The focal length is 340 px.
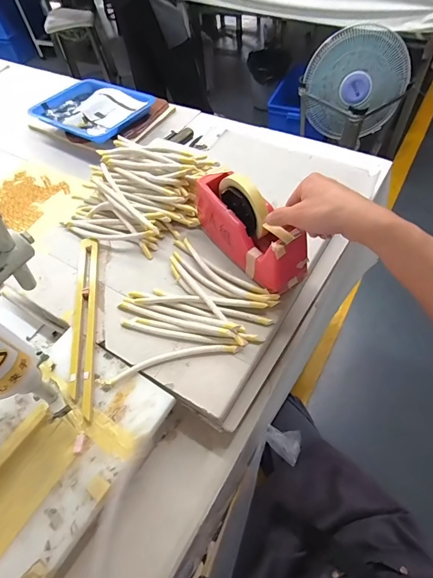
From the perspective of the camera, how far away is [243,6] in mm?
1590

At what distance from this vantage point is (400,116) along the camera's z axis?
154.7cm

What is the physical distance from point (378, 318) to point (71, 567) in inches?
40.06

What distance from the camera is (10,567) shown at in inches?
13.95

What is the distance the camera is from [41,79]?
1111 millimetres

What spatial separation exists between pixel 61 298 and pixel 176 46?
165.8 cm

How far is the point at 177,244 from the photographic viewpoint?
578 millimetres

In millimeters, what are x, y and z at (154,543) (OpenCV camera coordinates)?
(-75, 307, 413)

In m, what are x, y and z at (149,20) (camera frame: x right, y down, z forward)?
(-0.301, -1.212, 1.543)

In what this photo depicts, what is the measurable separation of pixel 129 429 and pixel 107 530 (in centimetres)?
12.5

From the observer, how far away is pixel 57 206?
29.10 inches

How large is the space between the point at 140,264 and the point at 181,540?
38.5 centimetres

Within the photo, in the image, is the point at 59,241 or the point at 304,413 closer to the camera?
the point at 59,241

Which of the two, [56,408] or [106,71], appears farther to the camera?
[106,71]

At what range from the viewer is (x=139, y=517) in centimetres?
42.7

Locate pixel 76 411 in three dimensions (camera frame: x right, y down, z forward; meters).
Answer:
(-0.179, 0.156, 0.437)

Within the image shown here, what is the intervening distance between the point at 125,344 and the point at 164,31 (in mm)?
1690

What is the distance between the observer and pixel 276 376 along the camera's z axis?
0.509 meters

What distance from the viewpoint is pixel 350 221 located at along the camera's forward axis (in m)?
0.369

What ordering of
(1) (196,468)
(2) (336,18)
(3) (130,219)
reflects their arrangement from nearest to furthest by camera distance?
(1) (196,468) < (3) (130,219) < (2) (336,18)

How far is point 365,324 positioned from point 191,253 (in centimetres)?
81.6

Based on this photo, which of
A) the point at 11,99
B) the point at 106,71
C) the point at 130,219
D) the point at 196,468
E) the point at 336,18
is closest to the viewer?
the point at 196,468

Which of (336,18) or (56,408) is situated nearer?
(56,408)
